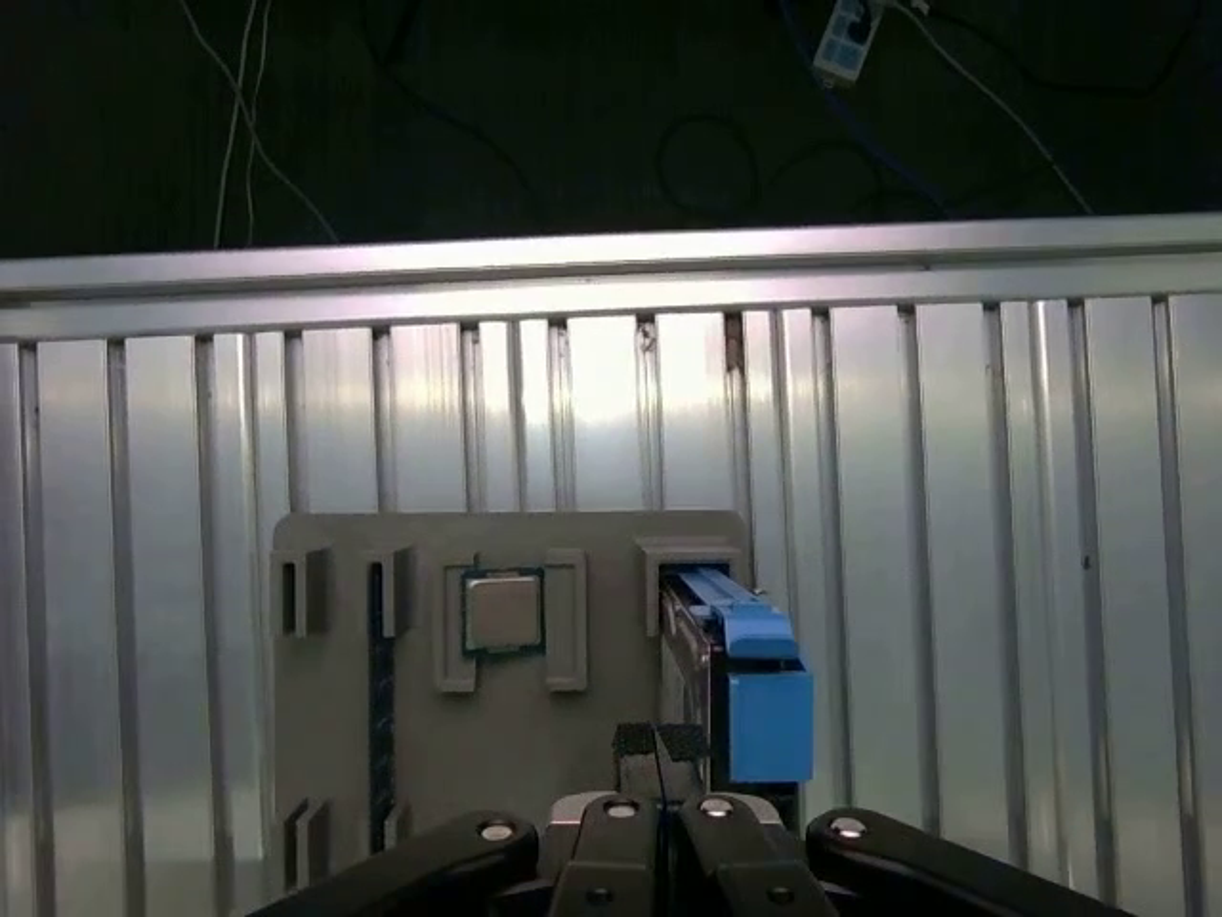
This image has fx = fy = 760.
The estimated distance from the silver slatted table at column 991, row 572 to the small square silver chip at column 499, row 614 is 22.5 cm.
To grasp the small square silver chip, the gripper must open about 3.1 cm.
Relative to the camera, the grey plastic fixture plate sits at a depth of 33.1 cm.
